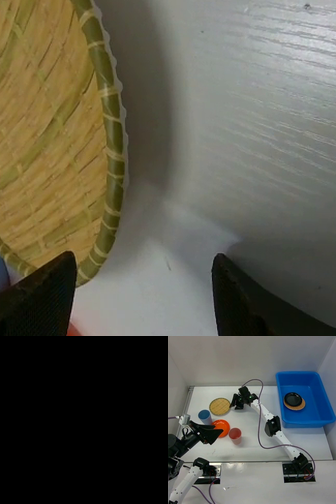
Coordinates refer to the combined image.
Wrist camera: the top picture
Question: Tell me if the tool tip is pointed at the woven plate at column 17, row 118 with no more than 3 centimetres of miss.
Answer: no

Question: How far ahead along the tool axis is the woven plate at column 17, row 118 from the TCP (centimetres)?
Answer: 8.6 centimetres

